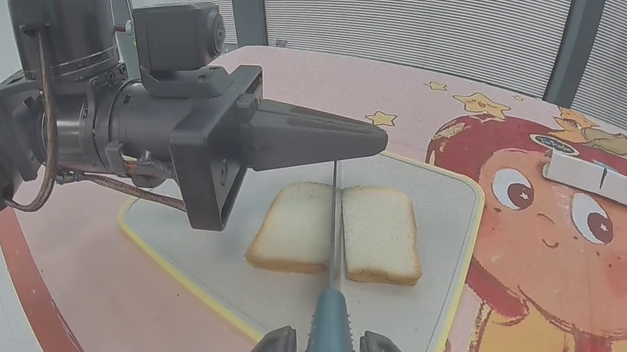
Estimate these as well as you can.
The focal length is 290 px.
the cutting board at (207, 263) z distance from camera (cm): 17.5
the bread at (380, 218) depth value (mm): 193
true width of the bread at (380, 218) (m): 0.048
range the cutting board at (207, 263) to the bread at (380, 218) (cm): 11.8
